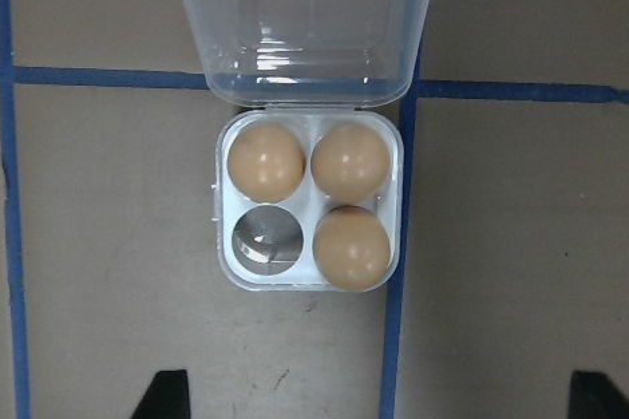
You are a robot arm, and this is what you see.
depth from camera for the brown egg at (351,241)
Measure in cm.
31.7 cm.
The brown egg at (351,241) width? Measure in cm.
4.0 cm.
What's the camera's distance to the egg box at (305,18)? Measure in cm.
35.2 cm.
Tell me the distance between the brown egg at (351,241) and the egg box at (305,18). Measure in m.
0.131 m.
